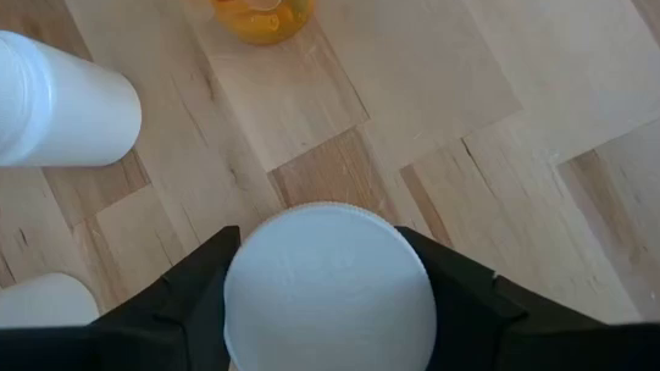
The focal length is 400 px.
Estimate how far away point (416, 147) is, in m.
0.141
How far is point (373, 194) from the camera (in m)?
0.144
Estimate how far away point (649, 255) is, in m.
0.128
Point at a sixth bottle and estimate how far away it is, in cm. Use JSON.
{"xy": [326, 289], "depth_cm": 8.0}
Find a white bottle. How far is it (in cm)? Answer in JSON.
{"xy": [10, 94], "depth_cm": 10.1}
